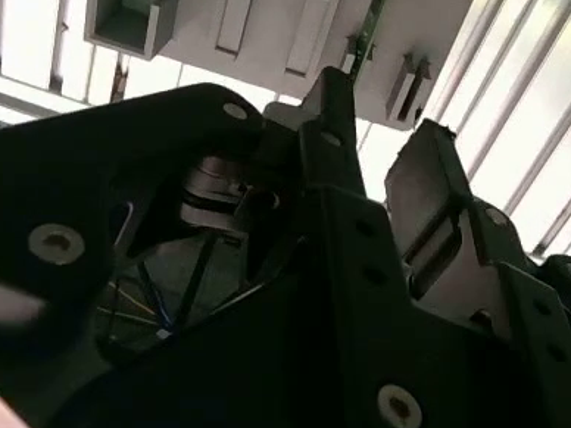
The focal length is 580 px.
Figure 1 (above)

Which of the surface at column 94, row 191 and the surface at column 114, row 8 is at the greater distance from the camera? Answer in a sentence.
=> Checking the surface at column 94, row 191 against the surface at column 114, row 8, the farther from the camera turns out to be the surface at column 114, row 8.
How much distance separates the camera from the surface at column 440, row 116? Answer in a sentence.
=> The surface at column 440, row 116 sits 370 mm from the camera.
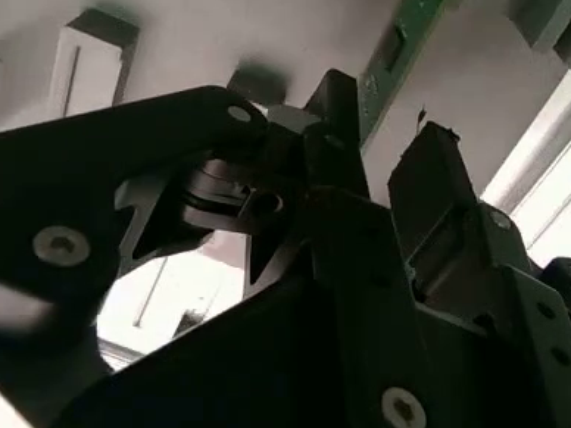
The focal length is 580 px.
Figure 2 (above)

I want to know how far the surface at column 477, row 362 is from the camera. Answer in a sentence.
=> Along the camera's viewing axis, the surface at column 477, row 362 is 85 mm out.
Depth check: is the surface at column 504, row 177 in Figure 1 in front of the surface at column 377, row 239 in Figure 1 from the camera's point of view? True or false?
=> false
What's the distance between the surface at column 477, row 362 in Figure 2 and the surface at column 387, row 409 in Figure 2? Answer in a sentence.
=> The surface at column 477, row 362 in Figure 2 and the surface at column 387, row 409 in Figure 2 sit about 27 mm from each other.
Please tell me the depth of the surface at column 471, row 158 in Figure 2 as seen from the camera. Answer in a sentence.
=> The distance between the lens and the surface at column 471, row 158 in Figure 2 is 182 mm.
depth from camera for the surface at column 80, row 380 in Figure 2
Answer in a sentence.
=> The image puts the surface at column 80, row 380 in Figure 2 at a depth of 70 mm.
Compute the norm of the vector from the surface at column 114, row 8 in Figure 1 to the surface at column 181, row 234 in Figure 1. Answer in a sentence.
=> The distance from the surface at column 114, row 8 in Figure 1 to the surface at column 181, row 234 in Figure 1 is 268 mm.
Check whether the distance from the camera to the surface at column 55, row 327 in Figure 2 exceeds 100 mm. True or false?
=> false
